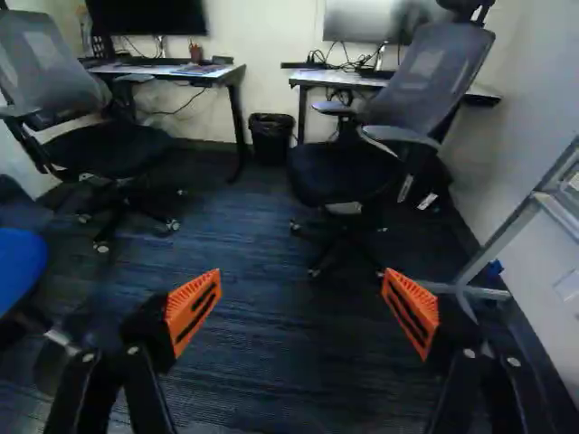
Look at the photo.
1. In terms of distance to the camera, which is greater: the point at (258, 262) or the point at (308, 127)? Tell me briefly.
The point at (308, 127), by depth.
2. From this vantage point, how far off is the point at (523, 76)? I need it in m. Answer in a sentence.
The point at (523, 76) sits about 1.08 m away.
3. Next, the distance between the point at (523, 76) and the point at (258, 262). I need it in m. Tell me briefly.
Close to 1.72 m.
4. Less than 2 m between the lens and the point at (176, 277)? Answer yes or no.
yes
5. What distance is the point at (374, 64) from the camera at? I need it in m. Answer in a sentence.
Its depth is about 1.53 m.
